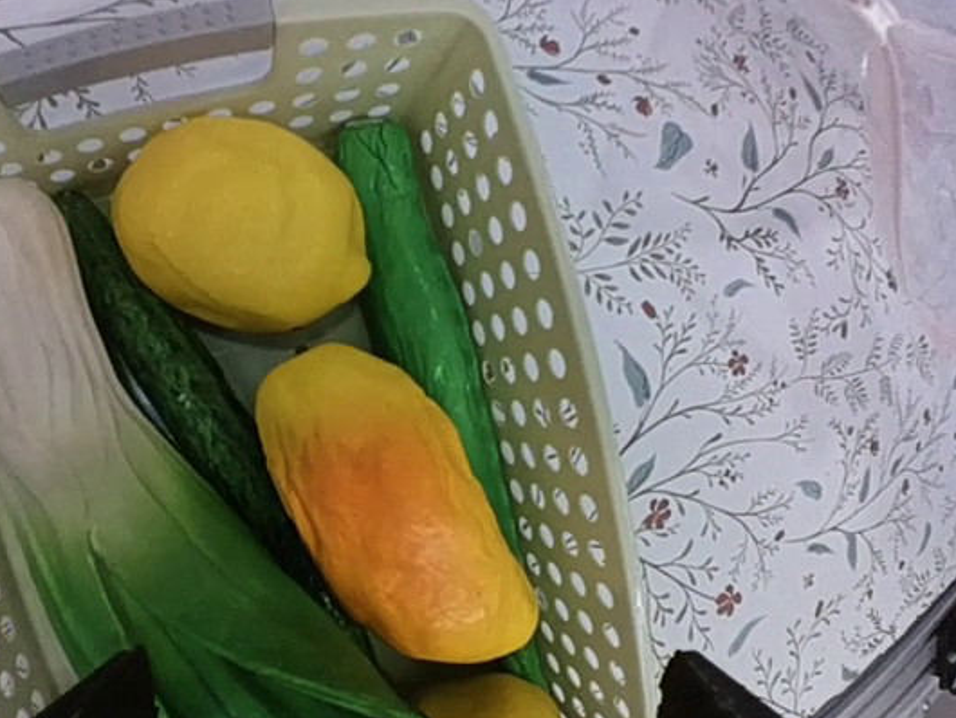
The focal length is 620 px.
Looking from the camera, where would a wedge on the cucumber at (413, 309) stop it from drifting sideways into the yellow fruit at (237, 219), left or right? -> left
A vertical line sweeps across the photo from right to left. Which does it reach last, the cucumber at (413, 309) or the yellow fruit at (237, 219)? -> the yellow fruit
